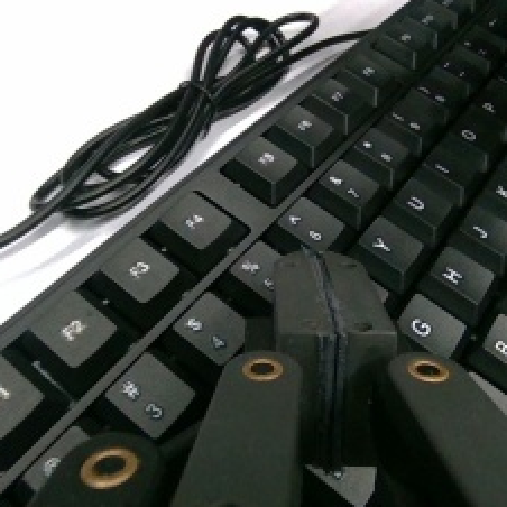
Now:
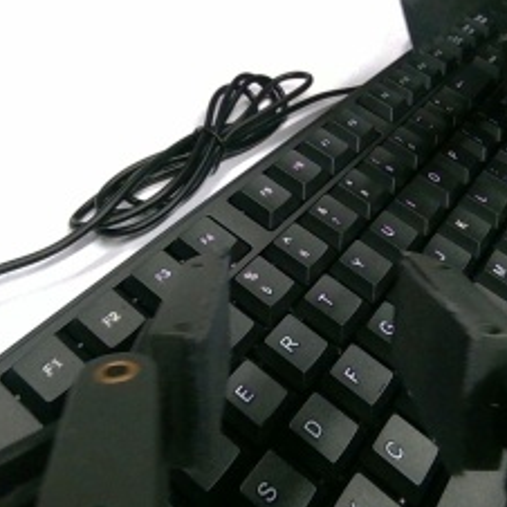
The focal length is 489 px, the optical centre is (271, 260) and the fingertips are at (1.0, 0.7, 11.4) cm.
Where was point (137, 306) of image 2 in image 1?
[108, 310]
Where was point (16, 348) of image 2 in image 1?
out of view
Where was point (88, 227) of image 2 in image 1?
[50, 209]
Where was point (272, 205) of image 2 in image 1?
[274, 175]
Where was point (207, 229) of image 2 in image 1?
[194, 209]
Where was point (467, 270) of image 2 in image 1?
out of view
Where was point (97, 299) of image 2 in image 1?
[56, 304]
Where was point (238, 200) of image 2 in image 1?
[233, 170]
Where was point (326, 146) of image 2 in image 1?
[338, 101]
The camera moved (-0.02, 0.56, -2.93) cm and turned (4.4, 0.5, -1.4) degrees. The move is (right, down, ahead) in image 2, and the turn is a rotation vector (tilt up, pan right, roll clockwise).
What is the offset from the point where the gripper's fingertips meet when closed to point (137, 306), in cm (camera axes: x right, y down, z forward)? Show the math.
In image 1: (108, 310)
Lens distortion: small
With the camera's turn undone = (108, 310) rotated by (-4.4, -0.5, 1.4) degrees = (100, 344)
Parallax in y = 344 - 306 = 38 px
Pixels from centre = 344 - 260 = 84 px
Depth = (focal length · move down - pixels from centre · move ahead) / parallax = (489 · 0.56 - 84 · (-2.93)) / 38 = (273.84 - (-246.12)) / 38 = 519.96 / 38 = 13.7 cm
Right of the camera = (x - centre x) · depth / focal length = (137 - 271) · 13.7 / 489 = -3.8 cm
Down from the camera = (y - centre y) · depth / focal length = (306 - 260) · 13.7 / 489 = 1.3 cm
Offset = (right, down, depth) - fingertips = (-3.8, 1.3, 13.7) - (1.0, 0.7, 11.4) = (-4.8, 0.6, 2.3) cm
Between the fingers? no
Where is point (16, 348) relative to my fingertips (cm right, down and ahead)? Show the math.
In image 1: out of view, so can't triangulate
Depth ≈ 12.4 cm
Right of the camera = (x - centre x) · depth / focal length = (16 - 271) · 12.4 / 489 = -6.5 cm
Down from the camera = (y - centre y) · depth / focal length = (348 - 260) · 12.4 / 489 = 2.2 cm
Offset = (right, down, depth) - fingertips = (-6.5, 2.2, 12.4) - (1.0, 0.7, 11.4) = (-7.5, 1.5, 1.0) cm
Between the fingers? no
